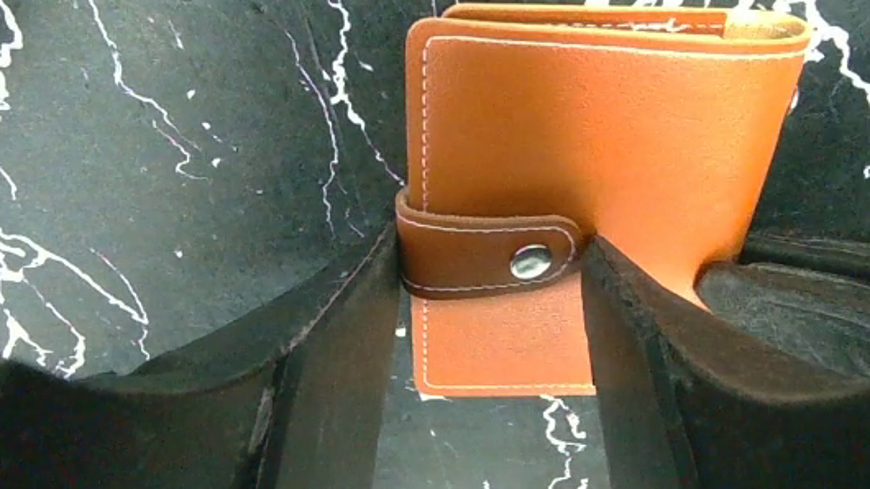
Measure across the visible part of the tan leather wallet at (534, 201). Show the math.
Physical size ≈ 7.8 cm
Edge pixels: (398, 198), (754, 207)
Size in pixels = √((754 - 398)² + (207 - 198)²) = 356 px
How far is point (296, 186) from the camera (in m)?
0.146
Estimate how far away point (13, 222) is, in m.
0.146
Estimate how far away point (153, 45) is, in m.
0.126
